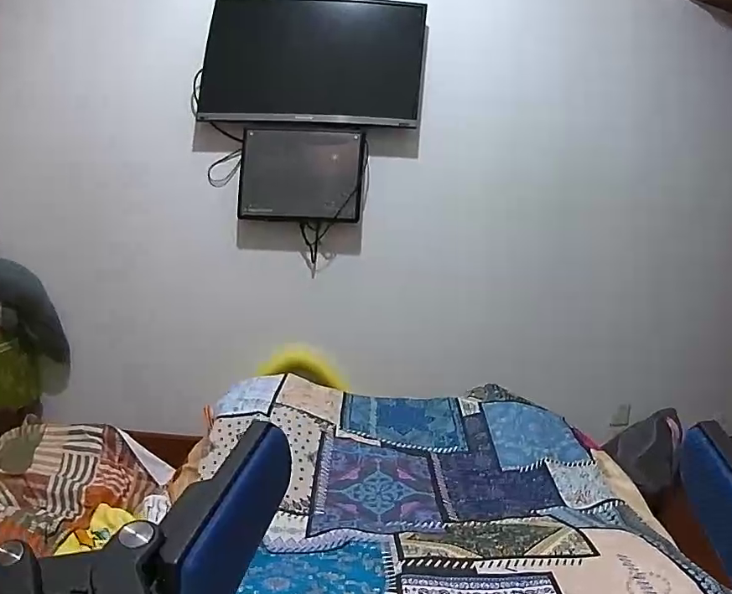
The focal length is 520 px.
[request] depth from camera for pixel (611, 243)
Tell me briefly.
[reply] Pixel (611, 243) sits about 1.70 m away.
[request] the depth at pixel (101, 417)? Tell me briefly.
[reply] Close to 1.71 m.
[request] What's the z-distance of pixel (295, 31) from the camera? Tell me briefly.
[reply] Approximately 1.50 m.
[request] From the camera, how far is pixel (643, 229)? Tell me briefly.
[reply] About 1.69 m from the camera.
